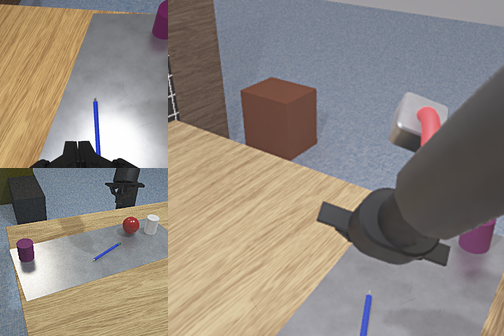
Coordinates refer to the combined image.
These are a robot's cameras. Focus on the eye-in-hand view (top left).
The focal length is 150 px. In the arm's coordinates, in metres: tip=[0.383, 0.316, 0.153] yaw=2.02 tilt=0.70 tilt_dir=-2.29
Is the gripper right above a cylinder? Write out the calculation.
Cylinder: at (167, 20)
Going straight down, the gripper lands at: (99, 149)
Gap right in the picture ≈ 0.135 m
Gap up in the picture ≈ 0.194 m
Picture right, in the arm's axes = (cos(yaw), sin(yaw)) = (cos(2.02), sin(2.02)) = (-0.434, 0.901)
Picture up, in the arm's axes = (-sin(yaw), cos(yaw)) = (-0.901, -0.434)
Move = gap right * picture right + gap up * picture up = 0.135 * (-0.434, 0.901) + 0.194 * (-0.901, -0.434) = (-0.233, 0.037) m
New position = tip + move = (0.383, 0.316) + (-0.233, 0.037) = (0.150, 0.353) m
Length of the move = sqrt((-0.233)^2 + 0.037^2) = 0.236 m
Lined up (within 0.02 m)? 0.236 >= 0.02, so no
